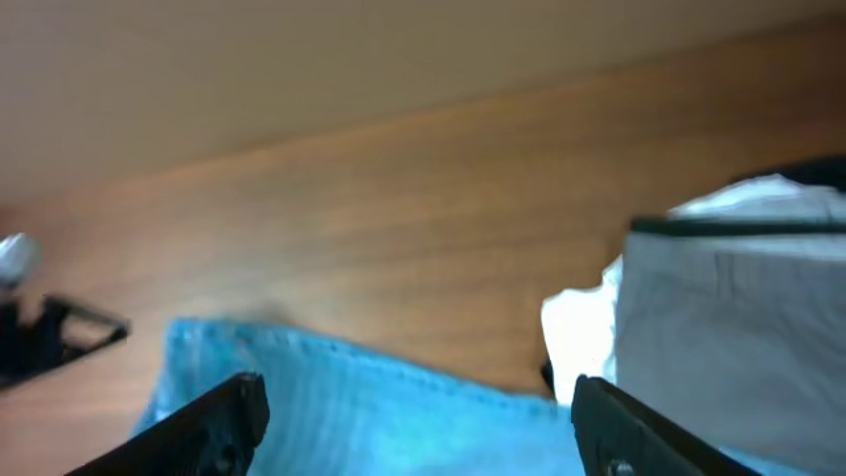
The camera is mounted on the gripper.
What is the fingertip distance to the white garment at pixel (x=576, y=312)?
[1] 59.2 cm [2] 15.3 cm [3] 24.0 cm [4] 37.7 cm
4
For the next grasp on the grey cloth at pixel (x=730, y=343), shift left or shift right?
[1] left [2] right
2
How far away does the grey cloth at pixel (x=730, y=343) sit from the point where this was shot?
[1] 37.1 cm [2] 8.7 cm [3] 18.0 cm [4] 76.8 cm
1
